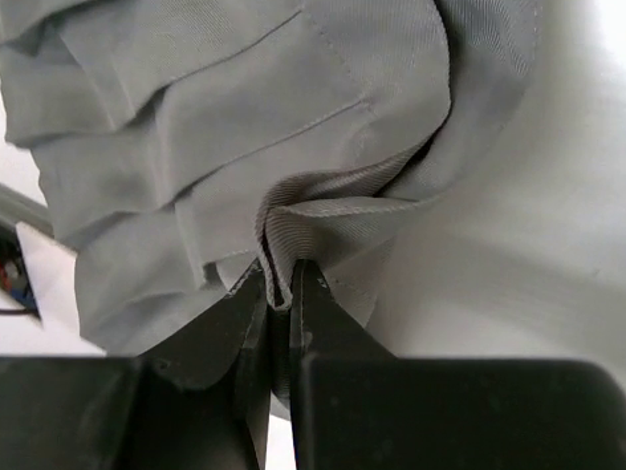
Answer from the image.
the spot at pixel [230, 182] observed depth (cm): 24.6
the spot at pixel [491, 436]/the spot at pixel [543, 227] closer to camera: spot at pixel [491, 436]
the spot at pixel [269, 165] observed depth (cm): 23.2
3D distance between the spot at pixel [536, 9] and the spot at pixel [552, 203] (cm): 7.0
the spot at pixel [552, 203] range from camera (cm): 19.0
viewer distance to the spot at pixel [536, 9] (cm): 15.5
depth reading for the spot at pixel [93, 136] (cm): 31.6
Euclidean distance the spot at pixel [93, 136] to the spot at pixel [269, 165] (cm): 14.6
